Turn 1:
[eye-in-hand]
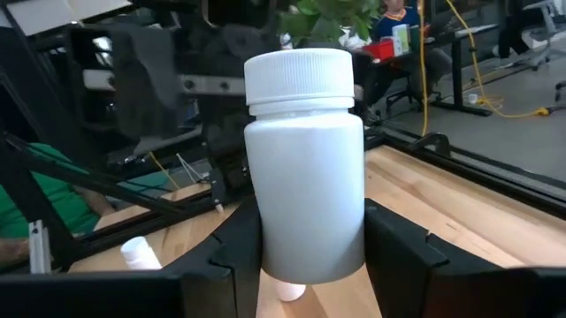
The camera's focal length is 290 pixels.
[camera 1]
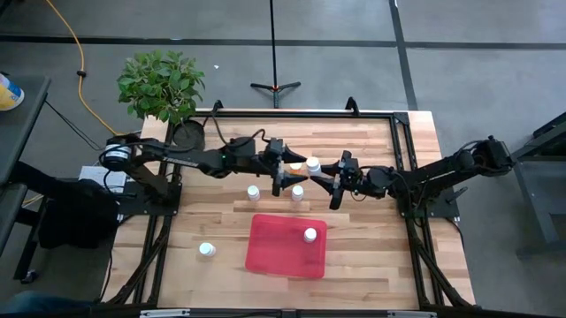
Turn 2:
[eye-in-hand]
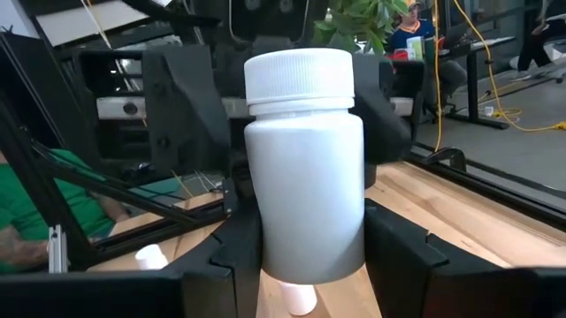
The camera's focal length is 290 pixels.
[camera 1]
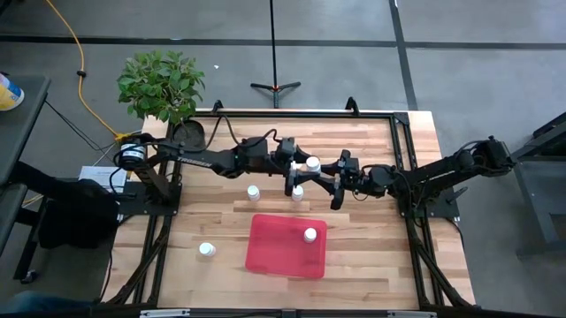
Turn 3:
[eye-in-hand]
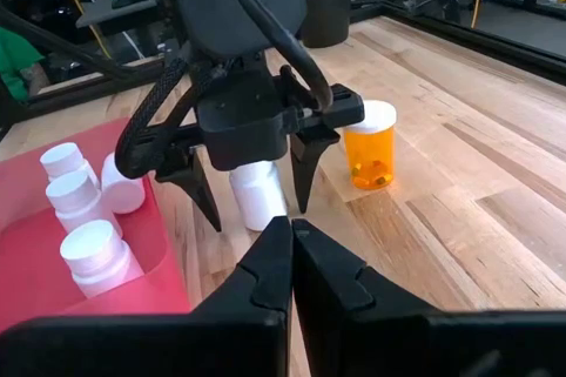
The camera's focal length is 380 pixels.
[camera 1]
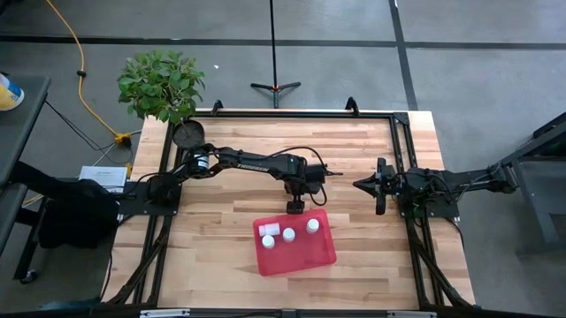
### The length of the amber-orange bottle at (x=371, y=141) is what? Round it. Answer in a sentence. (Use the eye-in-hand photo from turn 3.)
Along its longest axis, the amber-orange bottle at (x=371, y=141) measures 8 centimetres.

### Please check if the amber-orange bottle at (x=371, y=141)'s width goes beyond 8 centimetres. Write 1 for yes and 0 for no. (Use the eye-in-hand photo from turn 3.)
0

